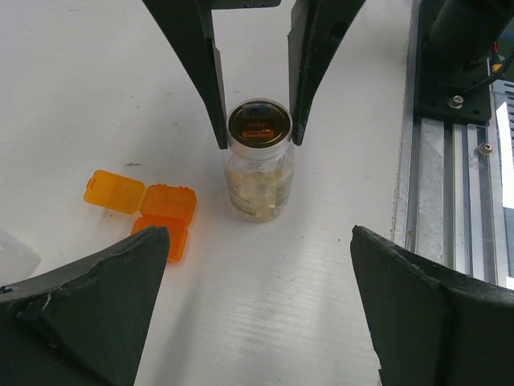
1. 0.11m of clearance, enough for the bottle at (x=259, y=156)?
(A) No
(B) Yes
B
